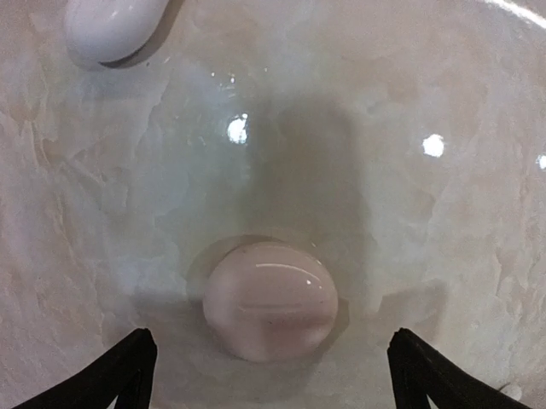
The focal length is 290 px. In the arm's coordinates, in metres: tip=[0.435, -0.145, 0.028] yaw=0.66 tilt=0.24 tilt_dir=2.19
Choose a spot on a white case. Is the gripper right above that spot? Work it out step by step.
White case: pixel (111, 25)
Where the gripper would land: (271, 345)
Gap right in the image: about -0.053 m
Gap up in the image: about 0.112 m
Image right, in the arm's axes = (cos(yaw), sin(yaw)) = (cos(0.66), sin(0.66)) = (0.790, 0.613)
Image up, in the arm's axes = (-sin(yaw), cos(yaw)) = (-0.613, 0.790)
Move = gap right * image right + gap up * image up = -0.053 * (0.790, 0.613) + 0.112 * (-0.613, 0.790) = (-0.111, 0.056) m
New position = tip + move = (0.435, -0.145) + (-0.111, 0.056) = (0.324, -0.089) m
Length of the move = sqrt((-0.111)^2 + 0.056^2) = 0.124 m
Lined up (within 0.02 m)? 0.124 >= 0.02, so no
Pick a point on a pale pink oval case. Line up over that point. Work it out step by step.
Pale pink oval case: pixel (270, 298)
Where the gripper would land: (271, 345)
Gap right in the image: about 0.000 m
Gap up in the image: about 0.019 m
Image right, in the arm's axes = (cos(yaw), sin(yaw)) = (cos(0.66), sin(0.66)) = (0.790, 0.613)
Image up, in the arm's axes = (-sin(yaw), cos(yaw)) = (-0.613, 0.790)
Move = gap right * image right + gap up * image up = 0.000 * (0.790, 0.613) + 0.019 * (-0.613, 0.790) = (-0.012, 0.015) m
New position = tip + move = (0.435, -0.145) + (-0.012, 0.015) = (0.423, -0.130) m
Length of the move = sqrt((-0.012)^2 + 0.015^2) = 0.019 m
Already lined up (within 0.02 m)? 0.019 < 0.02, so yes
